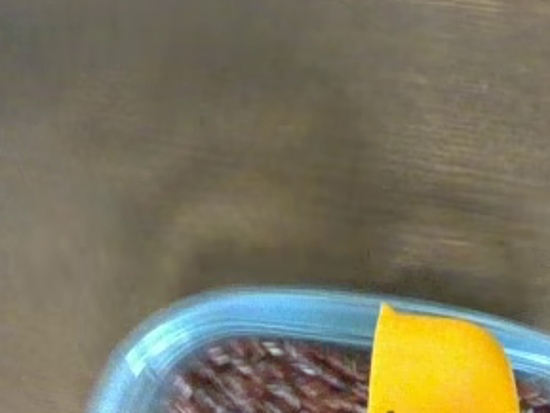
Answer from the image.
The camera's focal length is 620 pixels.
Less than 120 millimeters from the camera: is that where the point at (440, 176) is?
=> Nope
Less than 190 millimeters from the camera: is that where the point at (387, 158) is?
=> Nope
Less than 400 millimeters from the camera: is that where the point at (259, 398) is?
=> Yep
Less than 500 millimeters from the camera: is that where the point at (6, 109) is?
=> Yep
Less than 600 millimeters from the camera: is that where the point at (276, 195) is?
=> Yep
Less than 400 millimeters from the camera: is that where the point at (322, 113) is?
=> Yep
